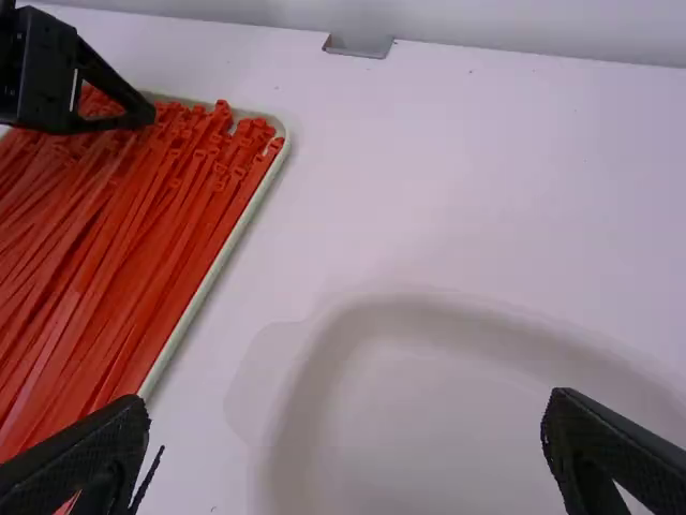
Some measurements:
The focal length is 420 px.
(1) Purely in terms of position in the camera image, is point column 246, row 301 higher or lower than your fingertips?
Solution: higher
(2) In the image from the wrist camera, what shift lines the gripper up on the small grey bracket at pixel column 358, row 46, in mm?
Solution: 11 millimeters right, 84 millimeters up
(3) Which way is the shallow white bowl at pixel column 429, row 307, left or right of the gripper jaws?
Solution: right
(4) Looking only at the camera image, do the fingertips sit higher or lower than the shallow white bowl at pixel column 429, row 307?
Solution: lower
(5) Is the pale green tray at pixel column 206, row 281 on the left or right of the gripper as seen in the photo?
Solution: left
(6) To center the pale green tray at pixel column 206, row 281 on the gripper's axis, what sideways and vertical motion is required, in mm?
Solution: 91 millimeters left, 58 millimeters down
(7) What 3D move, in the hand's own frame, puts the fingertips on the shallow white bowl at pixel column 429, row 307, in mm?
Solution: 43 millimeters right, 45 millimeters down, 119 millimeters forward
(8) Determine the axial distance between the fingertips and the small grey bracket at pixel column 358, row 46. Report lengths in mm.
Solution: about 383 millimeters
